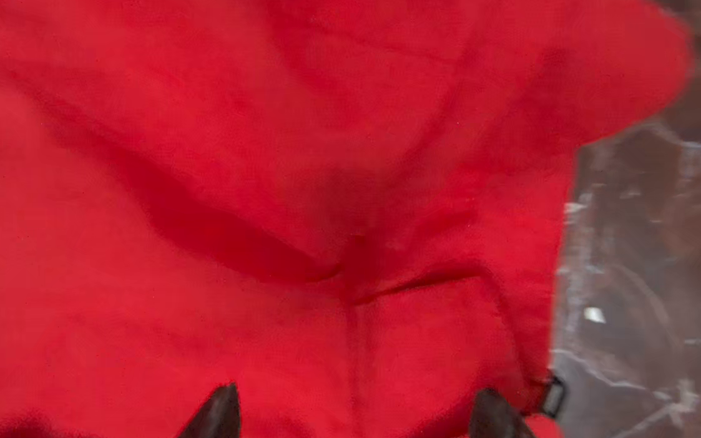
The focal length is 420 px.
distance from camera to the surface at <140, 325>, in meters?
0.148 meters
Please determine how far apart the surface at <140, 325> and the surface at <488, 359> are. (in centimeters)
13.0 centimeters
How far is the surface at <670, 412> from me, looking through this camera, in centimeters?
19.8 centimeters
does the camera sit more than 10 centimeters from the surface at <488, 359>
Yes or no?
yes
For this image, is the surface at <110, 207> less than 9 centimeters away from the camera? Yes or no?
no
